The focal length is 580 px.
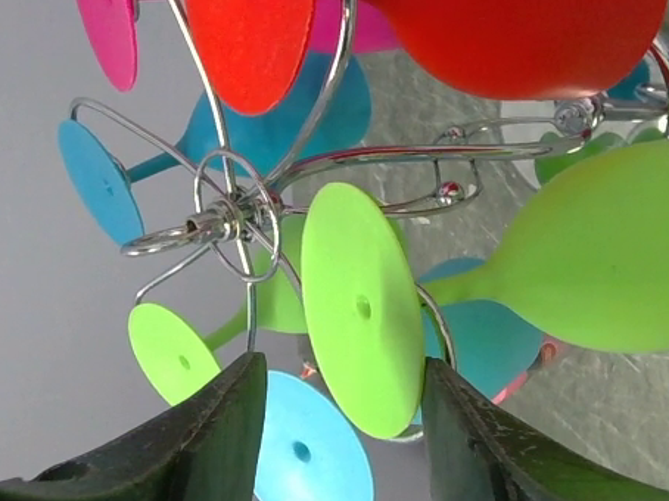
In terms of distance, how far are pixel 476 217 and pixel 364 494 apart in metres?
0.381

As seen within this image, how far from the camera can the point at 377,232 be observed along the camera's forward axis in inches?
6.03

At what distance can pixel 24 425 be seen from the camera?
58.9 cm

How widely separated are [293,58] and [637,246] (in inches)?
5.07

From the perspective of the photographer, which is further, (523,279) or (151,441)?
(523,279)

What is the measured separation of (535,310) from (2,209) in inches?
19.48

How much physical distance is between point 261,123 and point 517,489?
0.290 meters

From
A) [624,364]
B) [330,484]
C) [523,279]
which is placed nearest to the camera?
[523,279]

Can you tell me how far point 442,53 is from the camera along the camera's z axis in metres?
0.212

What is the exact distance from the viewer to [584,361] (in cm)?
50.0

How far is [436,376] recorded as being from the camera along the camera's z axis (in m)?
0.124

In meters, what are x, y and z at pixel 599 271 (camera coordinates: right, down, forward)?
(0.090, 0.007, 0.193)

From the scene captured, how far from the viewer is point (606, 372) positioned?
19.09 inches

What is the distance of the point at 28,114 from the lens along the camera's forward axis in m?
0.518

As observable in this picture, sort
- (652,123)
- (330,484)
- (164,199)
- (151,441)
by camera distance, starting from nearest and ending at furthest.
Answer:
(151,441) → (330,484) → (652,123) → (164,199)

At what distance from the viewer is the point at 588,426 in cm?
51.3

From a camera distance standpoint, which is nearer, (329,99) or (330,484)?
(329,99)

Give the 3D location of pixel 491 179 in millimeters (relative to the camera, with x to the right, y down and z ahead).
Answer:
(141, -64, 521)

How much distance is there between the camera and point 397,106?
1.906ft

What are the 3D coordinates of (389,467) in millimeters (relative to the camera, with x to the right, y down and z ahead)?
(69, 270, 698)

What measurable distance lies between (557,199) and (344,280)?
0.089 m

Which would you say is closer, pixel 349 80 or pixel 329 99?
pixel 329 99

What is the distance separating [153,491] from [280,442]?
0.173 metres
